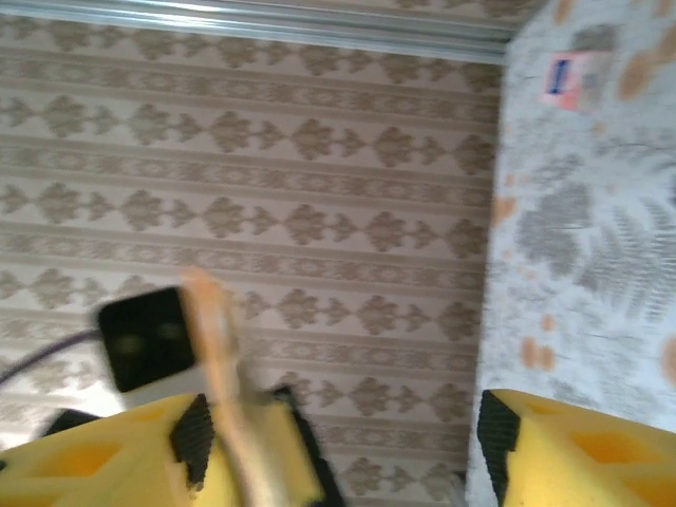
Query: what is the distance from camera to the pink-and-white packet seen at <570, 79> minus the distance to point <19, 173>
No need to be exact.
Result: about -274 mm
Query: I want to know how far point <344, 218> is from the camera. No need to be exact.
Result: about 694 mm
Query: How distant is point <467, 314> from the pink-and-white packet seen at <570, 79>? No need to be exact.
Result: about 411 mm
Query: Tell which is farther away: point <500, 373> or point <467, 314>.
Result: point <467, 314>
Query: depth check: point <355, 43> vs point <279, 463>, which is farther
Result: point <355, 43>
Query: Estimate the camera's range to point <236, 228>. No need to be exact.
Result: about 688 mm
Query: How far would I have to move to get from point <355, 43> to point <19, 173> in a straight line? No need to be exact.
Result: about 593 mm
